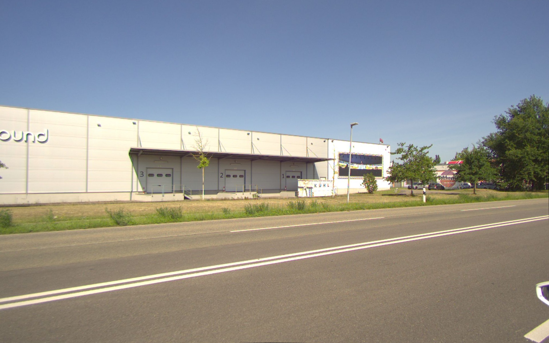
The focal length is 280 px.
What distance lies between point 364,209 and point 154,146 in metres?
23.7

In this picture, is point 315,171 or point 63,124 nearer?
point 63,124

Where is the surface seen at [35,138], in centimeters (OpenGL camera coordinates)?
(-2470, 345, -2880)

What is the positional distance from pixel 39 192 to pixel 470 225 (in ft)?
119

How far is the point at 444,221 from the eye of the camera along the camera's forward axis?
9.24 metres

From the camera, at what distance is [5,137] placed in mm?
27695

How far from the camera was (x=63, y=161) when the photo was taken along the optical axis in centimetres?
2998

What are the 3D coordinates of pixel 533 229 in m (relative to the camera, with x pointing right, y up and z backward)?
(7.33, -1.53, -8.02)

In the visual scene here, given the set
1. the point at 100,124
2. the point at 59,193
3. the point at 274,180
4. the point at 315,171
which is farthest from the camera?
the point at 315,171

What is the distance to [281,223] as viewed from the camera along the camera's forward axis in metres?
9.32

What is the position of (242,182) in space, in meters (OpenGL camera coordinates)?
(-4.94, -1.26, -40.74)

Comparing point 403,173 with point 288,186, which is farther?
point 288,186

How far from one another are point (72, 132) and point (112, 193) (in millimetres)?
7436

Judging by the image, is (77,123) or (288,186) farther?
(288,186)

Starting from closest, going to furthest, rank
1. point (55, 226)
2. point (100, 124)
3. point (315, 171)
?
point (55, 226) < point (100, 124) < point (315, 171)

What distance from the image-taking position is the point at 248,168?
1616 inches

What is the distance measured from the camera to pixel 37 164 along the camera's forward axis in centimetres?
2888

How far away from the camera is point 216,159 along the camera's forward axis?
1520 inches

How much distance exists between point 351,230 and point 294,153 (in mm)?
37828

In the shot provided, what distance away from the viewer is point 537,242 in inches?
257

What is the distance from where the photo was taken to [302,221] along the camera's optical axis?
31.7 ft

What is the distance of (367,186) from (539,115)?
33.7 m

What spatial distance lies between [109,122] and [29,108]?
23.2 feet
